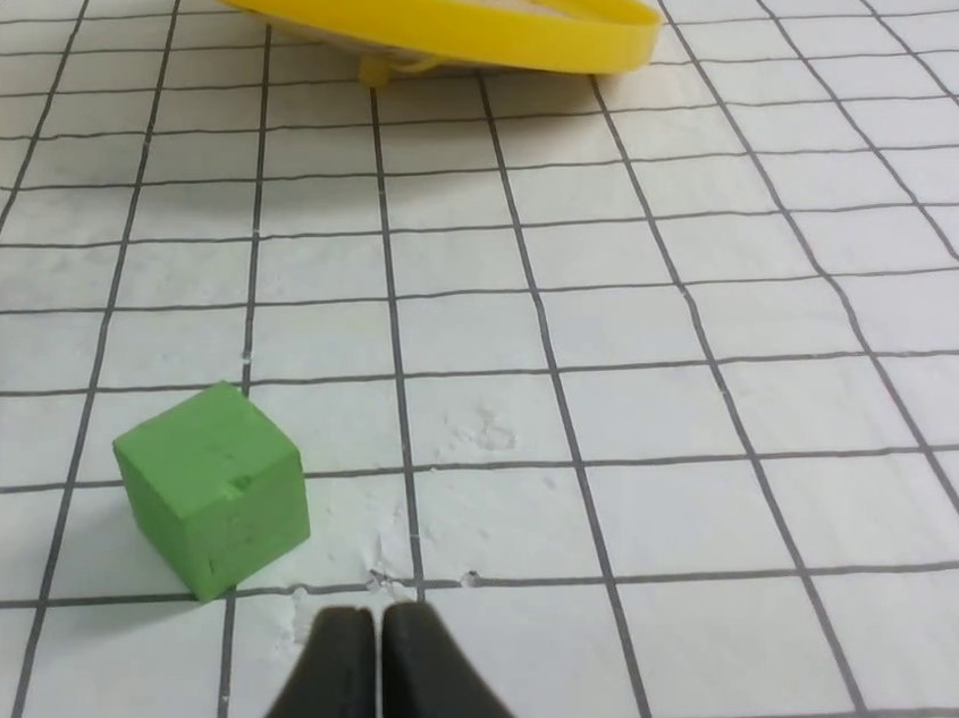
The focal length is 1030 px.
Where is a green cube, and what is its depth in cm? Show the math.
Position in the image: (211, 472)
Opposite edges: (168, 410), (267, 564)
Size in pixels = sqrt((267 - 168)^2 + (564 - 410)^2) = 183 px
Real size ≈ 4.7 cm
Depth = focal length * real size / size in pixels = 1030 * 4.7 / 183 = 26.5 cm
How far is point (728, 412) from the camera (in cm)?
30.1
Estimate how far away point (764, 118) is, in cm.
41.9
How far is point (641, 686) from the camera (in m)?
0.24
